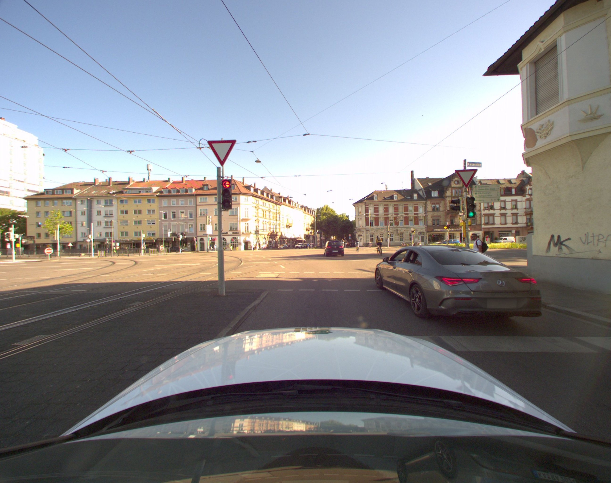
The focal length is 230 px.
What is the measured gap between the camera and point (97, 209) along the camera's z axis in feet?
192

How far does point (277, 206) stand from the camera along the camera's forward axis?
74.3m

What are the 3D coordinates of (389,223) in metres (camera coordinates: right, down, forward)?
(19.92, -4.18, 57.42)

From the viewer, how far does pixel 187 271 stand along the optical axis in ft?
38.5

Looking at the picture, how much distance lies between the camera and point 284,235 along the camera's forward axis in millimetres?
78740

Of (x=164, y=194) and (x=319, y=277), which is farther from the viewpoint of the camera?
(x=164, y=194)

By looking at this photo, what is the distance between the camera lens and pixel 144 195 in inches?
2277

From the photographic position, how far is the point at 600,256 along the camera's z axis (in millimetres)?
5799

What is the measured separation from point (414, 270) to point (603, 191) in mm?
5557

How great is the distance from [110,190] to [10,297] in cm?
7161

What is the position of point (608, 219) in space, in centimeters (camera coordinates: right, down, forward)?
(735, -49, 563)

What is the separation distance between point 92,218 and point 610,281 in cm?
8258

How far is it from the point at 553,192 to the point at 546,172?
63 centimetres

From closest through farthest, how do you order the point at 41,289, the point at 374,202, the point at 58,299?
the point at 58,299, the point at 41,289, the point at 374,202

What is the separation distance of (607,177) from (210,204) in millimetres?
62245

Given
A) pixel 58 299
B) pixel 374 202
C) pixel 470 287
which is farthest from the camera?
pixel 374 202

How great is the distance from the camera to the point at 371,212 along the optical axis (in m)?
57.7

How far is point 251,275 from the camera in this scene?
1001 cm

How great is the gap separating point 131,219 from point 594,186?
74.7 metres

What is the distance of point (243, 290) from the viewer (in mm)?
6883

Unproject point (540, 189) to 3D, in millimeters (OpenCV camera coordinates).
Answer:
(7348, -1593, 7293)

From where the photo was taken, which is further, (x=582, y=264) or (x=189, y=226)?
(x=189, y=226)

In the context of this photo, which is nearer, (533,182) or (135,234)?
(533,182)
